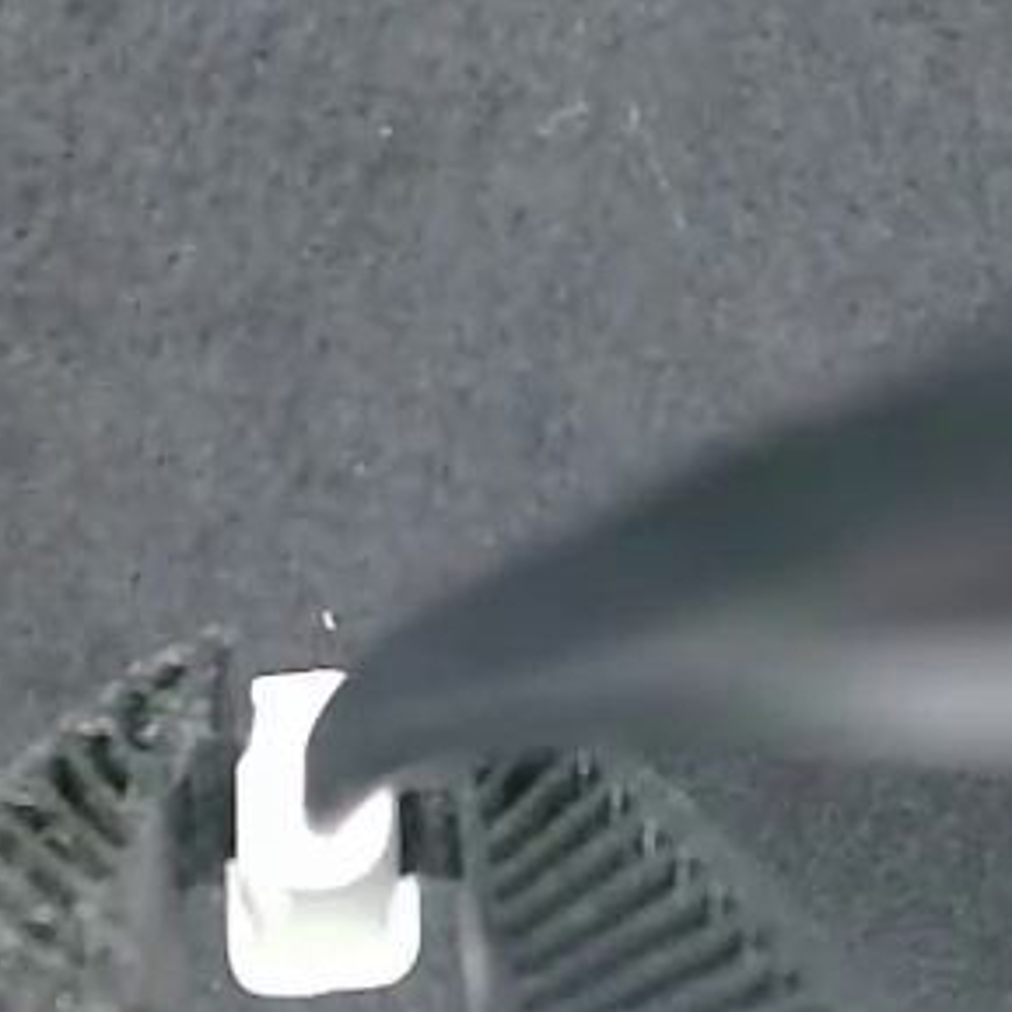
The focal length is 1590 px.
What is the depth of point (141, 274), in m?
0.170
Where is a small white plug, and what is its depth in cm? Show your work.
Pixel: (313, 880)
Endpoints: (236, 833), (397, 833)
Span in the image = 397 - 236 = 161 px
Actual span: about 1.2 cm
Depth = focal length * actual span / span in the image = 1590 * 1.2 / 161 = 11.9 cm
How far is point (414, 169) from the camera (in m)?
0.169
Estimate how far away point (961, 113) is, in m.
0.166
